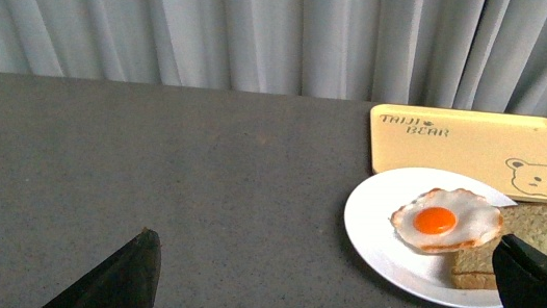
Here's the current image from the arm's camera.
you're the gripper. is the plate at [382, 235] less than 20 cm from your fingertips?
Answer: No
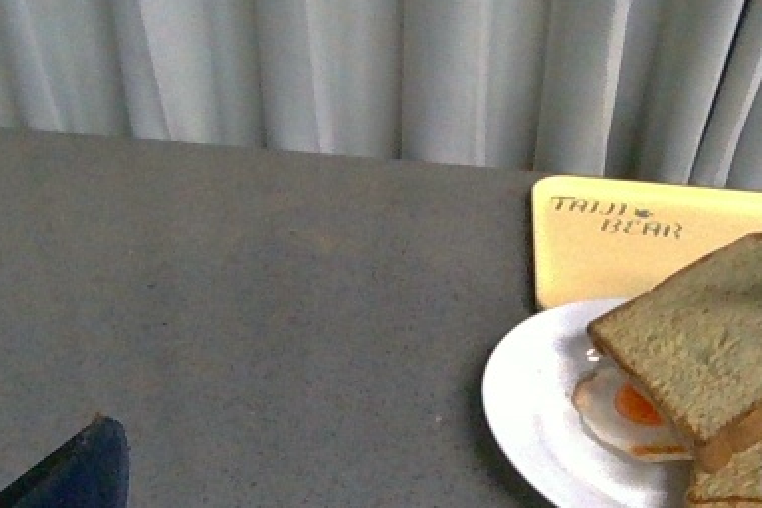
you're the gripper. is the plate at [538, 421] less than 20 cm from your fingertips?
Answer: No
